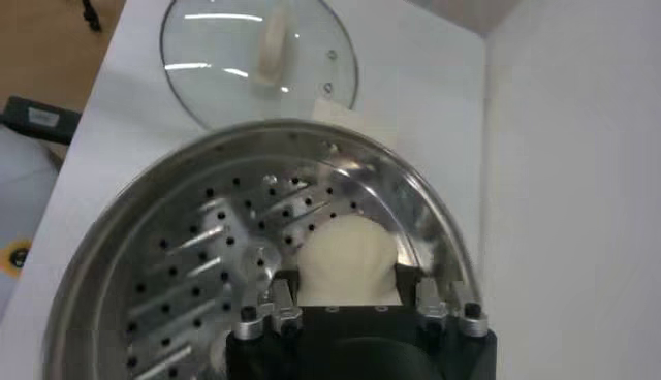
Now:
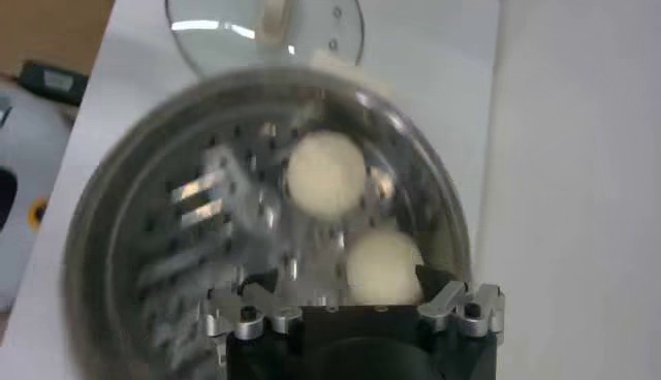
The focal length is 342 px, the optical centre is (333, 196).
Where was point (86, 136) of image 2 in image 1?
[73, 181]
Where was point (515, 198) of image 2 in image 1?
[514, 236]
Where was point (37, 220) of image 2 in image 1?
[15, 266]
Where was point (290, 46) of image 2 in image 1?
[284, 88]
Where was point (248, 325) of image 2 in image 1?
on the gripper
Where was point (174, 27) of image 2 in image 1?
[167, 67]
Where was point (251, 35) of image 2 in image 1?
[246, 77]
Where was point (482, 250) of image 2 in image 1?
[483, 289]
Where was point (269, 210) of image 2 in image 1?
[268, 262]
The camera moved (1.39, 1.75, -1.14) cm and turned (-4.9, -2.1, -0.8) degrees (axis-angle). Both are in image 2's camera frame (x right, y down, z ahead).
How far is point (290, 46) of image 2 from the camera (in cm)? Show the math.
Match in image 1: (284, 88)
Lens distortion: small
Corrected for the turn = (284, 88) rotated by (4.9, 2.1, 0.8) degrees = (297, 55)
Shift in y = 55 - 46 = 9 px, too small to triangulate
Depth by eye ≈ 49.6 cm
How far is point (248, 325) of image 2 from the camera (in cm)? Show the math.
Match in image 1: it moves with the camera, so can't triangulate
Depth by eye ≈ 14.4 cm
